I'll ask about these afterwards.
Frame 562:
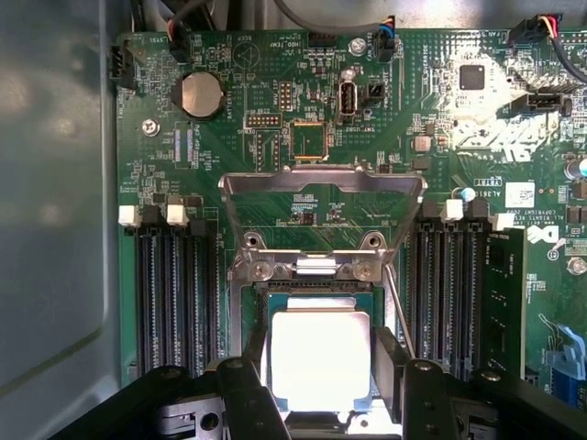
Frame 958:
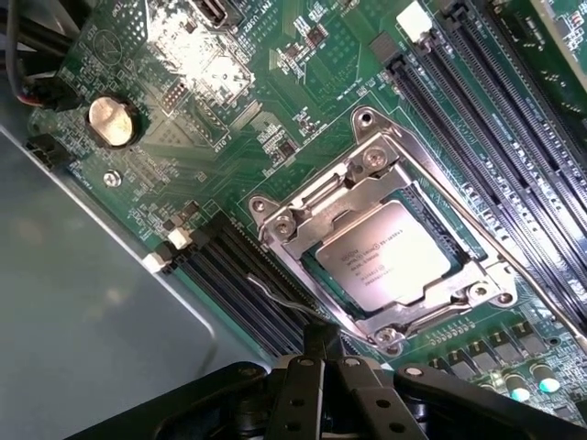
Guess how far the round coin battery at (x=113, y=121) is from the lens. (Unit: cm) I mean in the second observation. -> approximately 14.7 cm
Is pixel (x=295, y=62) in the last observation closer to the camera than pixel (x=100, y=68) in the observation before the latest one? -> yes
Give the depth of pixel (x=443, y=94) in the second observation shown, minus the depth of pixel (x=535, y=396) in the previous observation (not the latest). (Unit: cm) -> 3.0 cm
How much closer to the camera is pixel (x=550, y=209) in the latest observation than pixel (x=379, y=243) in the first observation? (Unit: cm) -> 3.7 cm
